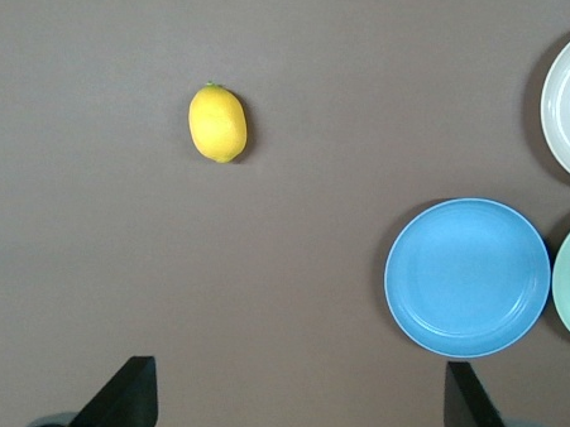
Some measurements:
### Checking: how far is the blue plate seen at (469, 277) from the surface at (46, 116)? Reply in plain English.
Roughly 55.7 centimetres.

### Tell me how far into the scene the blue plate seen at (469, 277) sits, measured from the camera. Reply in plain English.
Depth: 58.9 centimetres.

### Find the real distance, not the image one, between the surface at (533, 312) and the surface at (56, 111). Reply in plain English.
Approximately 63.4 centimetres.

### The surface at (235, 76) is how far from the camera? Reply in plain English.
58.7 centimetres or so.

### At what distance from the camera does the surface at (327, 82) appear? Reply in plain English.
Around 57.5 centimetres.

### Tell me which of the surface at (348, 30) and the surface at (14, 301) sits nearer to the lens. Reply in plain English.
I'd say the surface at (348, 30).

